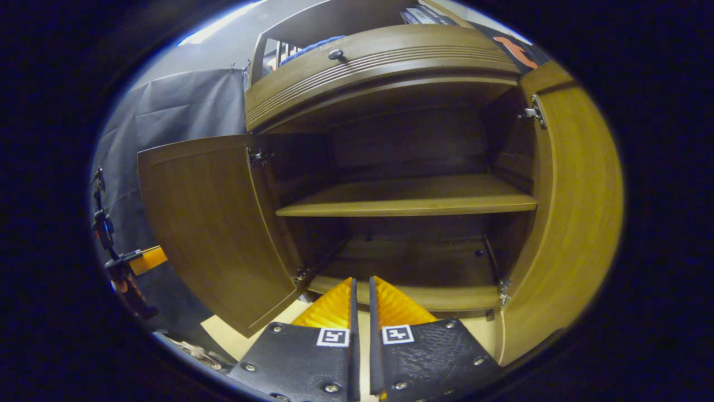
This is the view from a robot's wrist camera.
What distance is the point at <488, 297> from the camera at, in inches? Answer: Along the camera's viewing axis, the point at <488, 297> is 10.7 in out.
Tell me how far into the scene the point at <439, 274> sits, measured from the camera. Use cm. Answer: The camera sees the point at <439, 274> at a depth of 41.6 cm.
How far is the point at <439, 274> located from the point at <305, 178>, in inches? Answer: The distance of the point at <439, 274> from the point at <305, 178> is about 19.0 in.
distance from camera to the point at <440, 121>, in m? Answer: Looking through the camera, the point at <440, 121> is about 0.415 m away.
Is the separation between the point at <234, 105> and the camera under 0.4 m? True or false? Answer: false
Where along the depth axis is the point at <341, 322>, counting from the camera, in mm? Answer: The point at <341, 322> is at a depth of 78 mm.
